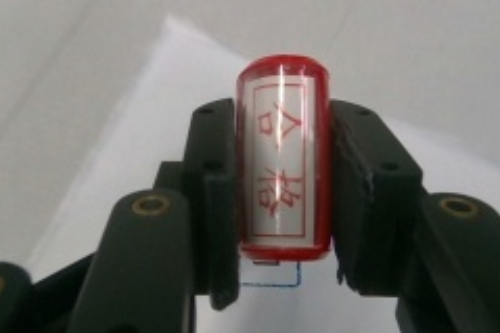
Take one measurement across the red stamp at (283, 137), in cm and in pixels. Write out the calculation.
Real size ≈ 4.8 cm
Edge pixels: (283, 55), (283, 260)
Size in the image = 260 - 55 = 205 px
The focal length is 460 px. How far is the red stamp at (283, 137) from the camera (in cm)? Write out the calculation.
Distance = focal length × real size / size in the image = 460 × 4.8 / 205 = 10.8 cm
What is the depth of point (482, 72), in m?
0.179
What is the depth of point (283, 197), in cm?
10.3
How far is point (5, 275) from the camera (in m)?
0.064
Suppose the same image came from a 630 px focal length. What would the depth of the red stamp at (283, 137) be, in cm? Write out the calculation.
Distance = focal length × real size / size in the image = 630 × 4.8 / 205 = 14.8 cm
